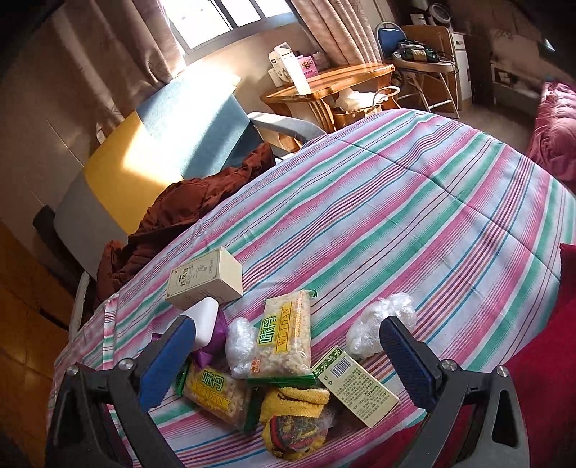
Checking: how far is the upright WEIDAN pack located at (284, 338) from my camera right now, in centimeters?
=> 18.0 cm.
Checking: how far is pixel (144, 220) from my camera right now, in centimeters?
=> 52.7 cm.
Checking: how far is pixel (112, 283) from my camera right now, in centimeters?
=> 52.8 cm.
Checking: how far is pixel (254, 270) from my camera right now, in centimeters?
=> 29.3 cm.
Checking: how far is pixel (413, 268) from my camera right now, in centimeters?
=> 20.4 cm.
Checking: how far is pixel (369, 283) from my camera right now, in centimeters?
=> 21.7 cm.
